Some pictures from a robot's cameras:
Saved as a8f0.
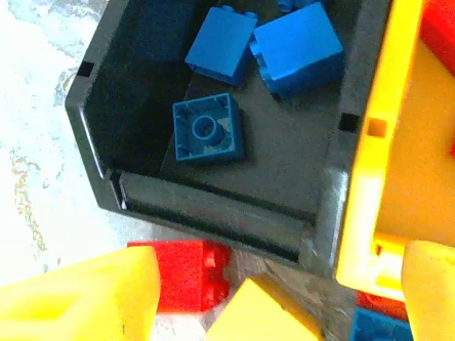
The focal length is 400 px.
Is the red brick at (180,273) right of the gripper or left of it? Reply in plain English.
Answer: I'd say left.
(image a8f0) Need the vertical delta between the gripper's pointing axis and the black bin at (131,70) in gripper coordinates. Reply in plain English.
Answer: Go 0.9 centimeters up.
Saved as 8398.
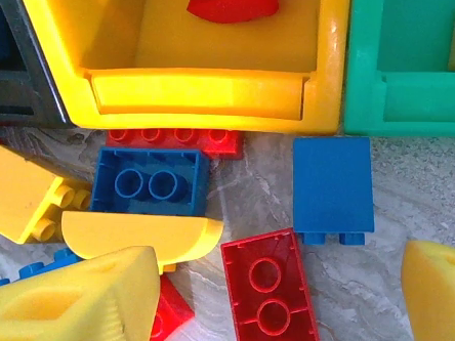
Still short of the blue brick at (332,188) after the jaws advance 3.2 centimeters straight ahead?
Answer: Yes.
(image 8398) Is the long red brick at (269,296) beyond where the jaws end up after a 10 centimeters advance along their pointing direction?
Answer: No.
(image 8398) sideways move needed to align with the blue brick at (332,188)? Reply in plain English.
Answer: 2.2 centimeters to the right.
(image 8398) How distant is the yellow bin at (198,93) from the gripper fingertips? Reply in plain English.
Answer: 9.4 centimeters in a straight line.
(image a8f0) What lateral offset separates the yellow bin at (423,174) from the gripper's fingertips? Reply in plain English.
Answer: It comes to 7.4 centimeters to the right.
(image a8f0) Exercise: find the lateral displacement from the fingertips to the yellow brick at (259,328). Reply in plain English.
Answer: About 0.8 centimeters to the left.
